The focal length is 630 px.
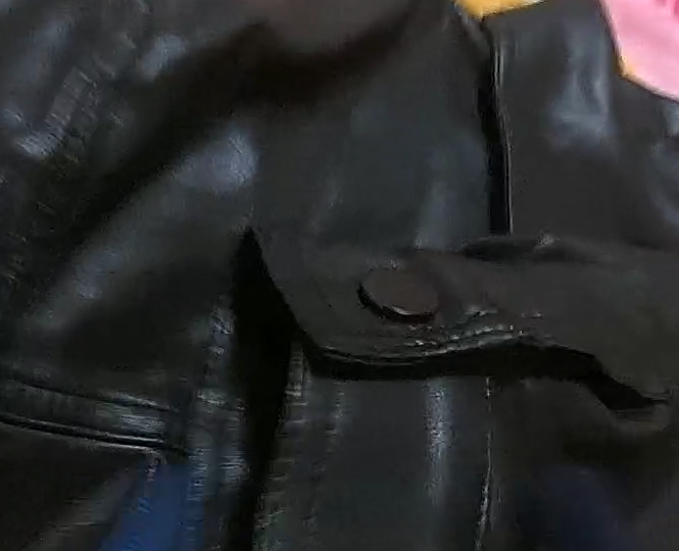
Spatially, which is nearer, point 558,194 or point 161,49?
point 161,49

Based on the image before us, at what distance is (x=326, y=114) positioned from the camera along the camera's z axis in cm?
16.5

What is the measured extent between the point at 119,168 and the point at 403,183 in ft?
0.27

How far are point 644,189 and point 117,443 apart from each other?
0.21m

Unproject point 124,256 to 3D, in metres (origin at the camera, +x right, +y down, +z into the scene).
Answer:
(-0.045, -0.004, 0.126)

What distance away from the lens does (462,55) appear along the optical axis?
0.660 feet

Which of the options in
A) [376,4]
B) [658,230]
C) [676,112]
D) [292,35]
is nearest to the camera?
[292,35]

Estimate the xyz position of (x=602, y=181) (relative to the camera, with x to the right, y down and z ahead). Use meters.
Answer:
(0.091, -0.034, 0.204)

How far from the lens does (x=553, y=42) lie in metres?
0.22

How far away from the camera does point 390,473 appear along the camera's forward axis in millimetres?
100

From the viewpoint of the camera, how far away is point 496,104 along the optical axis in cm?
19.7

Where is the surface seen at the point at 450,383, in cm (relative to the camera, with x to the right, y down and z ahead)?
(2.0, 1.9, 11.0)

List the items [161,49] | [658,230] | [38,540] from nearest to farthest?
[38,540] → [161,49] → [658,230]

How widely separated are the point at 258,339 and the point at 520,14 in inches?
6.70

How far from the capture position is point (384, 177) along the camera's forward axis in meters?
0.17

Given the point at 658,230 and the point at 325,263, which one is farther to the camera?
the point at 658,230

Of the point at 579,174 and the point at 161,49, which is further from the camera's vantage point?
the point at 579,174

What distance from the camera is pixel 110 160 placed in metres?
0.12

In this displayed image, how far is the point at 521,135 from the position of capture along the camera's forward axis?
0.19 meters

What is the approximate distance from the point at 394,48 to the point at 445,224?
2.25 inches

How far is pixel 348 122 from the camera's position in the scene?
6.65 inches

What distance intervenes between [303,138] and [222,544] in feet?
0.33

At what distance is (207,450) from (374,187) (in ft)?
0.27
